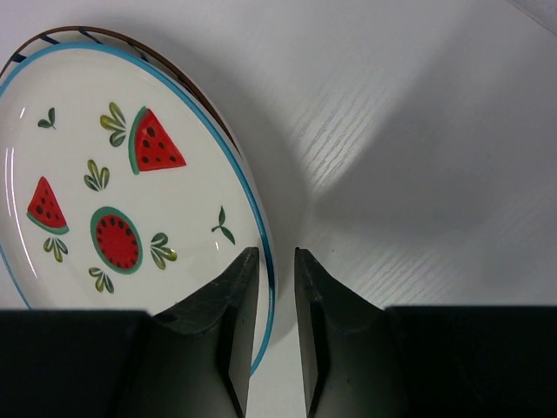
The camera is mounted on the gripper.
### When you look at this photo, can you tell me which of the two, the spot at x=553, y=257 or the spot at x=203, y=171, is positioned farther away from the camera that took it?
It's the spot at x=203, y=171.

### The spot at x=377, y=170 and the spot at x=239, y=193: distance? Answer in mm. No need to be exact.
The distance is about 63 millimeters.

### How far back from the lens is the spot at x=377, y=170? Answer in mm. No need to be exact.
143 millimeters or so.

